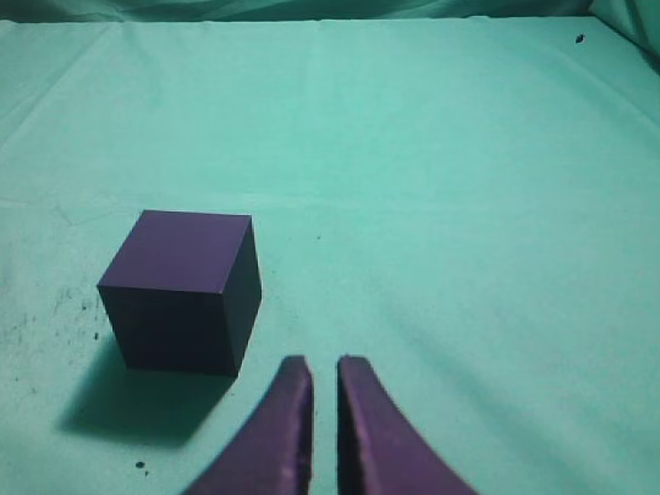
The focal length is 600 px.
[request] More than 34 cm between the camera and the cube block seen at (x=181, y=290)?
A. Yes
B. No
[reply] B
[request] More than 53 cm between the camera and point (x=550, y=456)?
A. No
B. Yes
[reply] A
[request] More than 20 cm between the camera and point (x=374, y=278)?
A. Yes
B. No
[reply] A
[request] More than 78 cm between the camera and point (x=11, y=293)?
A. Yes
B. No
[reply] B
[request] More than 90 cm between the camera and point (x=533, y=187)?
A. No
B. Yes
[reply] A
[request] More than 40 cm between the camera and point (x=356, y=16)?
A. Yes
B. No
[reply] A
